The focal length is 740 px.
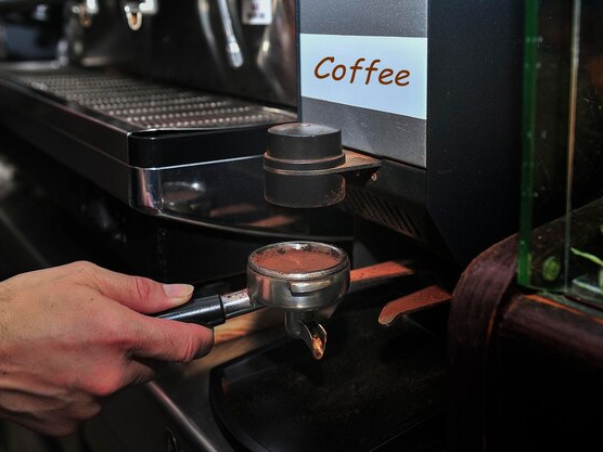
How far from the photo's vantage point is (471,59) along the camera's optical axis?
686mm

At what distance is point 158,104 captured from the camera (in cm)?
121

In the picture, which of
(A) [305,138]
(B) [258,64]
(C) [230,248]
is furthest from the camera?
(B) [258,64]

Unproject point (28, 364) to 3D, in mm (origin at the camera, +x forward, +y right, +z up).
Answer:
(704, -259, -132)

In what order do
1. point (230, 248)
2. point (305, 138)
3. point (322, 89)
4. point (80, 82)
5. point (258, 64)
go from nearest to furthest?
point (305, 138)
point (322, 89)
point (230, 248)
point (258, 64)
point (80, 82)

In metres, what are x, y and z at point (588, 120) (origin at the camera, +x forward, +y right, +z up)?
(0.64, 0.24, 0.09)

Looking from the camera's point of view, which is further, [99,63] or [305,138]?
[99,63]

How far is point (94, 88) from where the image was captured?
1.42 metres

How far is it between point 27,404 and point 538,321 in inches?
19.4

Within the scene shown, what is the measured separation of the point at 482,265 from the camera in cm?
59

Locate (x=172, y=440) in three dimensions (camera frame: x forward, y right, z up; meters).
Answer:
(0.83, -0.14, -0.24)

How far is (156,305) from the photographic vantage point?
74 centimetres

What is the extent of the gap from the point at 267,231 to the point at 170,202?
140 millimetres

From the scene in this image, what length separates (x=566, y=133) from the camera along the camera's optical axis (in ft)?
1.95

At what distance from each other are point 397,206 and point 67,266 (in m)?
0.34

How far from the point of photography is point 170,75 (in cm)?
146

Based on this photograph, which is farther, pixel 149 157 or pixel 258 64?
pixel 258 64

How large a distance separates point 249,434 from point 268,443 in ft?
0.08

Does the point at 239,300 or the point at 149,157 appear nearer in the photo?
the point at 239,300

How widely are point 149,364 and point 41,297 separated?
126mm

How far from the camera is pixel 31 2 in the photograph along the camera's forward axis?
122cm

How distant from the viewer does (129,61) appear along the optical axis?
162 cm

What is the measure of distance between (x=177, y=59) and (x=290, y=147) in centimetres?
81
